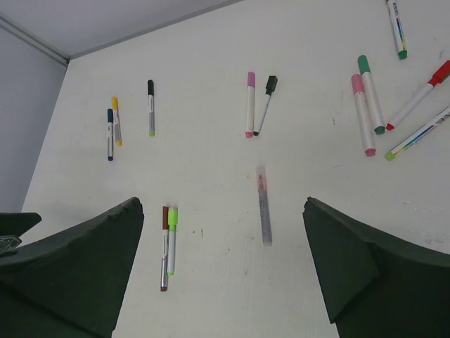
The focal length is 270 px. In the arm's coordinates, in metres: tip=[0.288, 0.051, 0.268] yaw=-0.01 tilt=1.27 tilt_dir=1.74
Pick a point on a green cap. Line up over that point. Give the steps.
Green cap: at (363, 63)
Going straight down, the gripper lands at: (317, 241)
Offset right in the image ≈ 0.091 m
Offset up in the image ≈ 0.241 m
Image right, in the arm's axes = (cos(yaw), sin(yaw)) = (cos(-0.01), sin(-0.01)) = (1.000, -0.010)
Image up, in the arm's axes = (-sin(yaw), cos(yaw)) = (0.010, 1.000)
Move = offset right × image right + offset up × image up = 0.091 × (1.000, -0.010) + 0.241 × (0.010, 1.000) = (0.093, 0.240) m
Goal = tip + move = (0.288, 0.051) + (0.093, 0.240) = (0.381, 0.291) m
Length of the move = √(0.093² + 0.240²) = 0.257 m
Lined up to begin with (within 0.02 m)? 0.257 ≥ 0.02, so no
